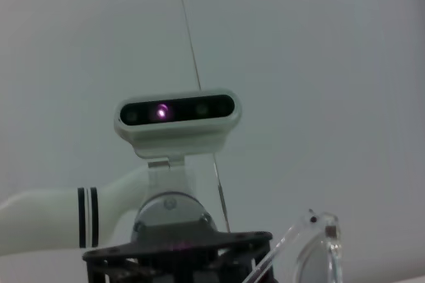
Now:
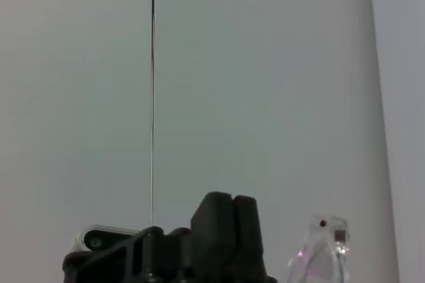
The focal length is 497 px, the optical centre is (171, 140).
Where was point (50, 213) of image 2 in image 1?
[101, 78]
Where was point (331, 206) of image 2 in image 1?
[373, 12]
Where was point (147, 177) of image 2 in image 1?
[183, 23]
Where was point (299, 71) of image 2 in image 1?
out of view
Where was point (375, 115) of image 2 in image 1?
out of view
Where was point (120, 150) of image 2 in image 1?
[151, 1]
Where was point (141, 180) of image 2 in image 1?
[178, 28]
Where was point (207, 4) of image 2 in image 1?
out of view
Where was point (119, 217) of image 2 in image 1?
[165, 69]
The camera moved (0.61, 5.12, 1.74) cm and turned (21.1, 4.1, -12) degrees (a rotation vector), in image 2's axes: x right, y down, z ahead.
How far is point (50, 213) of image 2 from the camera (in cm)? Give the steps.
In image 1: (101, 78)
Lens distortion: small
Corrected for the turn = (101, 78) rotated by (-21.1, -4.1, 12) degrees = (58, 245)
Parallax in y = 245 - 213 = 32 px
Pixels from centre = 245 - 140 = 105 px
Depth = (focal length * move down - pixels from centre * move ahead) / parallax = (497 * 5.12 - 105 * 1.74) / 32 = (2544.64 - 182.7) / 32 = 2361.94 / 32 = 73.8 cm
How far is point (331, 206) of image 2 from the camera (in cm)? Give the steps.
In image 1: (373, 12)
Lens distortion: small
Corrected for the turn = (373, 12) rotated by (-21.1, -4.1, 12) degrees = (333, 237)
Parallax in y = 237 - 206 = 31 px
Pixels from centre = 237 - 140 = 97 px
Depth = (focal length * move down - pixels from centre * move ahead) / parallax = (497 * 5.12 - 97 * 1.74) / 31 = (2544.64 - 168.78) / 31 = 2375.86 / 31 = 76.6 cm
